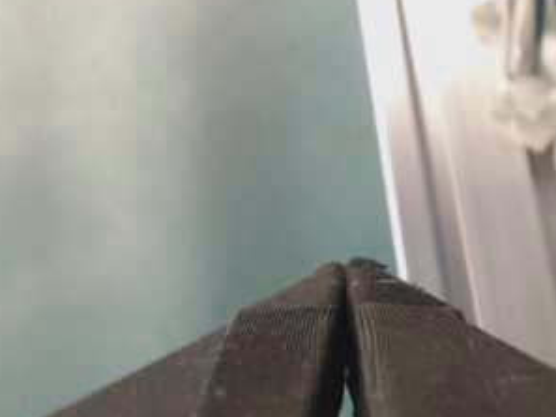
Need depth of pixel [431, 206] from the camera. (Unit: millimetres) 347 mm.
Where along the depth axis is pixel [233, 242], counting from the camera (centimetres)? 36.9 cm.
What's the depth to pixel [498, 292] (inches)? 13.0 in.
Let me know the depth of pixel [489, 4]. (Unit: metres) 0.370 m.
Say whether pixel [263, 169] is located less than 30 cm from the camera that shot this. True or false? False.
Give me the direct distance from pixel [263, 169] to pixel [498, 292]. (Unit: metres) 0.090 m.
